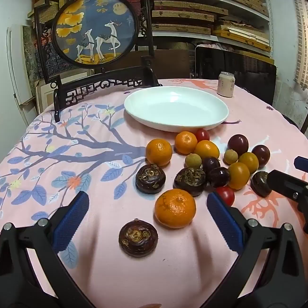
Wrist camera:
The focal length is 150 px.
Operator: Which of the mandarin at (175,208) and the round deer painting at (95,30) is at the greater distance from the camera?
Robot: The round deer painting.
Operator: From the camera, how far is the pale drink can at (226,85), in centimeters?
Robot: Approximately 43.6 centimeters.
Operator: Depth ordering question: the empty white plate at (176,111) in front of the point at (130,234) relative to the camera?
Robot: No.
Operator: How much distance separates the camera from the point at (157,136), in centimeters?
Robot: Approximately 27.8 centimeters.
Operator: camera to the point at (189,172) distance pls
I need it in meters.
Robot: Approximately 0.177 meters.
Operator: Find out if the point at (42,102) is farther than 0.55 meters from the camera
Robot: Yes.
